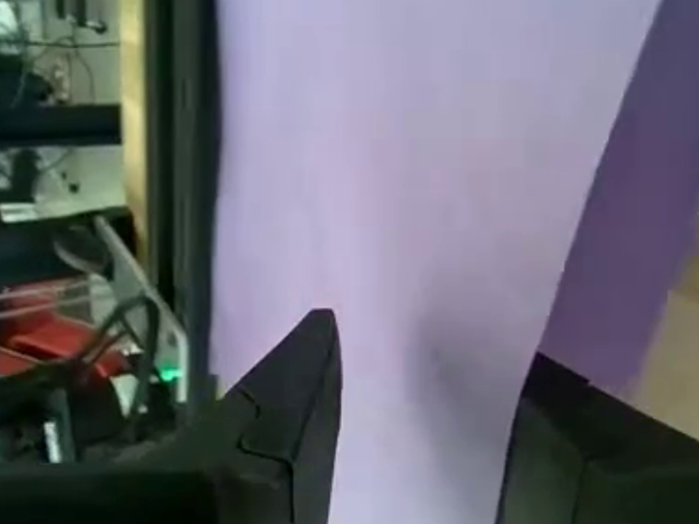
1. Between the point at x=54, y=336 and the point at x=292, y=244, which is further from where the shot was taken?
The point at x=54, y=336.
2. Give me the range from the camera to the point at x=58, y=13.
113.4 inches.
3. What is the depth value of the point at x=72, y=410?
14.7 inches.
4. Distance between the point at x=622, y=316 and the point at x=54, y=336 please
93.4 inches.
